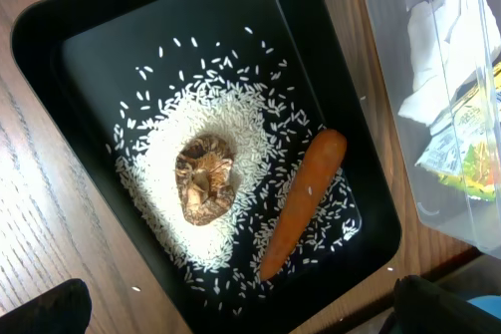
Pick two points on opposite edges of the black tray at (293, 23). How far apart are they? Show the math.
Physical span ≈ 19.6 cm
Edges: (108, 203), (339, 52)
Span in pixels = √((339 − 108)² + (203 − 52)²) = 276 px
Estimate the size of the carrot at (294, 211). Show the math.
Physical span ≈ 13.3 cm
Edges: (260, 275), (337, 131)
Span in pixels = √((337 − 260)² + (275 − 131)²) = 163 px
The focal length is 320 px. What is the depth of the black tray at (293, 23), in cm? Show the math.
Depth = focal length × physical span / span in pixels = 320 × 19.6 / 276 = 22.7 cm
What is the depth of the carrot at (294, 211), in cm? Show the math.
Depth = focal length × physical span / span in pixels = 320 × 13.3 / 163 = 26.1 cm
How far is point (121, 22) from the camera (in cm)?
21.4
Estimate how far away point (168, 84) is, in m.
0.230
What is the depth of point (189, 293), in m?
0.264
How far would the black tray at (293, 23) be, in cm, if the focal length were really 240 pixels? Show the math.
Depth = focal length × physical span / span in pixels = 240 × 19.6 / 276 = 17.0 cm
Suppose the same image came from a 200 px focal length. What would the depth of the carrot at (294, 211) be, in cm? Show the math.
Depth = focal length × physical span / span in pixels = 200 × 13.3 / 163 = 16.3 cm
